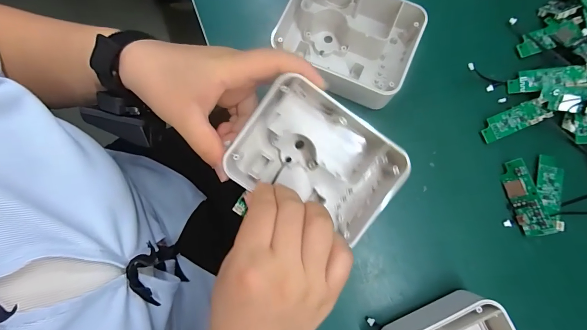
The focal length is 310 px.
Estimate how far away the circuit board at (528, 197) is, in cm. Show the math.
Opposite edges: (523, 160), (523, 234)
Actual size ~ 6.9 cm
Size in the image = 234 - 160 = 74 px
Depth = focal length * actual size / size in the image = 310 * 6.9 / 74 = 28.9 cm
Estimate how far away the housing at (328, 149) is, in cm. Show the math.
Opposite edges: (251, 115), (384, 207)
Actual size ~ 14.1 cm
Size in the image = sqrt((384 - 251)**2 + (207 - 115)**2) = 162 px
Depth = focal length * actual size / size in the image = 310 * 14.1 / 162 = 27.0 cm
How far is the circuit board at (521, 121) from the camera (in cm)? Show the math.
Opposite edges: (483, 139), (551, 111)
Actual size ~ 7.3 cm
Size in the image = sqrt((551 - 483)**2 + (139 - 111)**2) = 74 px
Depth = focal length * actual size / size in the image = 310 * 7.3 / 74 = 30.6 cm
